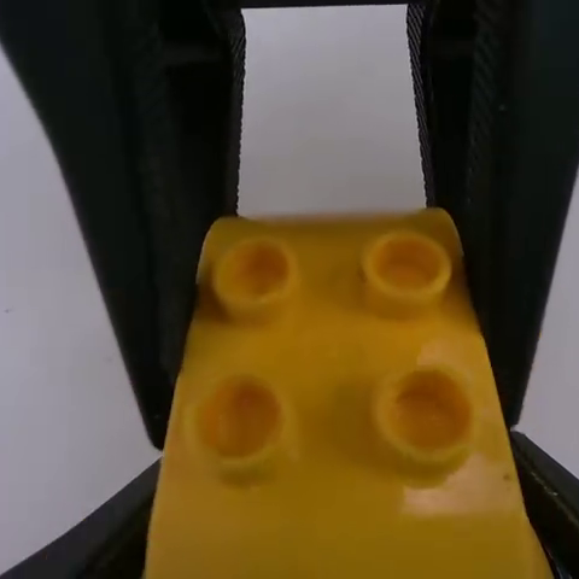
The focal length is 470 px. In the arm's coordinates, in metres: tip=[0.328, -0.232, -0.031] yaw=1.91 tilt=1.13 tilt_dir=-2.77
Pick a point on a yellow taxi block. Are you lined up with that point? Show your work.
Yellow taxi block: pixel (331, 362)
Going straight down, the gripper lands at: (349, 464)
Offset right in the picture ~ 0.002 m
Offset up in the picture ~ -0.007 m (measured in the arm's xy plane; from this camera angle, the point appears above the landing spot)
Picture right, in the arm's axes = (cos(yaw), sin(yaw)) = (cos(1.91), sin(1.91)) = (-0.333, 0.943)
Picture up, in the arm's axes = (-sin(yaw), cos(yaw)) = (-0.943, -0.333)
Move = offset right * picture right + offset up * picture up = 0.002 * (-0.333, 0.943) + (-0.007) * (-0.943, -0.333) = (0.006, 0.004) m
Target = tip + move = (0.328, -0.232) + (0.006, 0.004) = (0.334, -0.228) m
Length of the move = sqrt(0.006**2 + 0.004**2) = 0.007 m
Lined up (within 0.02 m)? 0.007 < 0.02, so yes
